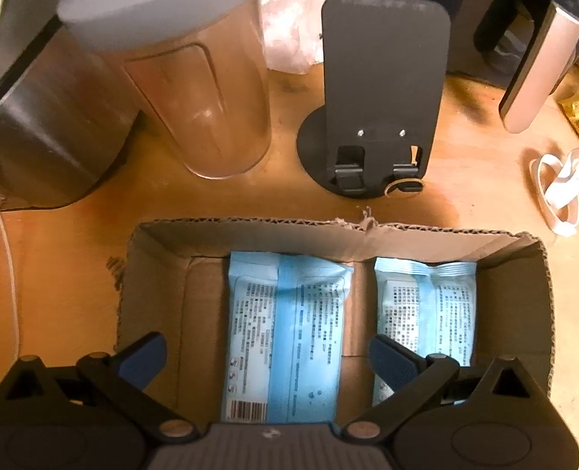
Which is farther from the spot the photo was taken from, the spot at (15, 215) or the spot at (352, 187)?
the spot at (15, 215)
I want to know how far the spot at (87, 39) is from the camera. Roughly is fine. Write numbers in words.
eighty-two millimetres
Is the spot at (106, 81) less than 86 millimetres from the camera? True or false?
false
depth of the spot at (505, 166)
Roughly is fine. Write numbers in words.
two hundred thirty-eight millimetres
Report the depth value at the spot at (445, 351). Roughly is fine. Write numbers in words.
one hundred seventy millimetres
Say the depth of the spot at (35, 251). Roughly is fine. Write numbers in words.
two hundred twenty-six millimetres
